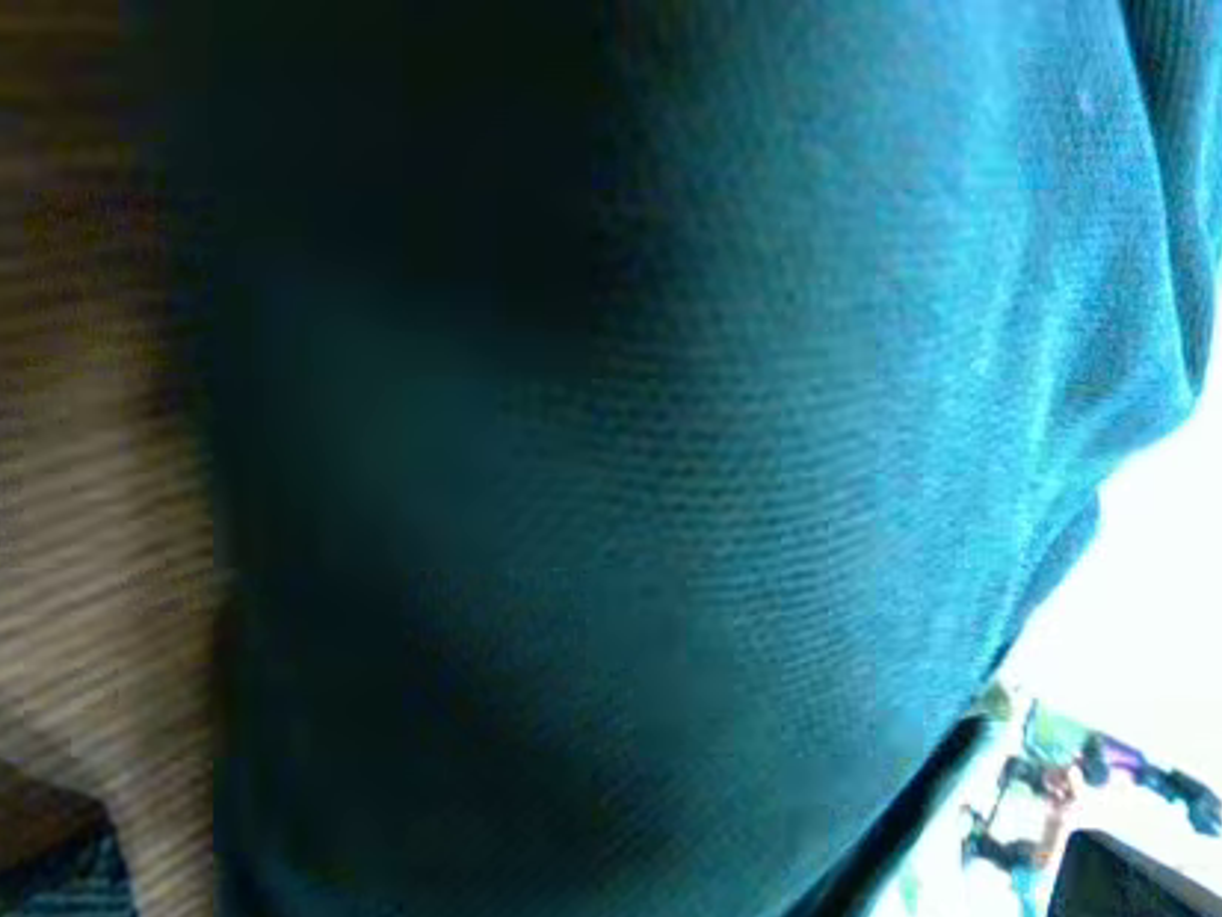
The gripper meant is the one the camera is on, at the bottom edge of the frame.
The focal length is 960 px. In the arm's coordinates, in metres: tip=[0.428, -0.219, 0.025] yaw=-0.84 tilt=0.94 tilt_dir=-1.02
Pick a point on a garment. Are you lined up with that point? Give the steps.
Garment: pixel (693, 297)
Where the gripper would land if it went straight down: (584, 875)
Gap right in the picture ≈ 0.007 m
Gap up in the picture ≈ 0.058 m
Picture right, in the arm's axes = (cos(yaw), sin(yaw)) = (cos(-0.84), sin(-0.84)) = (0.667, -0.745)
Picture up, in the arm's axes = (-sin(yaw), cos(yaw)) = (0.745, 0.667)
Move = gap right × picture right + gap up × picture up = 0.007 × (0.667, -0.745) + 0.058 × (0.745, 0.667) = (0.048, 0.033) m
New position = tip + move = (0.428, -0.219) + (0.048, 0.033) = (0.476, -0.186) m
Distance to move = √(0.048² + 0.033²) = 0.058 m
Lined up (within 0.02 m)? 0.058 ≥ 0.02, so no
